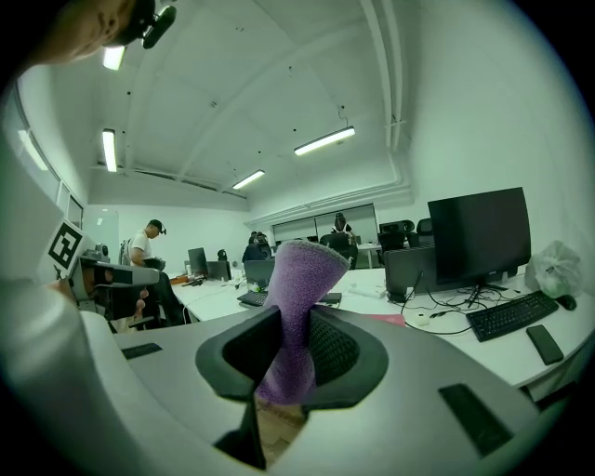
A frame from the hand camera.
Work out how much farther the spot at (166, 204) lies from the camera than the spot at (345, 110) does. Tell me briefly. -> 94 cm farther.
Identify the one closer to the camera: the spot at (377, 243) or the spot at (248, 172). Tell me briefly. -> The spot at (377, 243), I think.
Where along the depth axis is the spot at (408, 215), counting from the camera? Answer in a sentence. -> It's roughly 284 cm from the lens.
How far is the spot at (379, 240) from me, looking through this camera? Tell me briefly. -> About 250 cm from the camera.
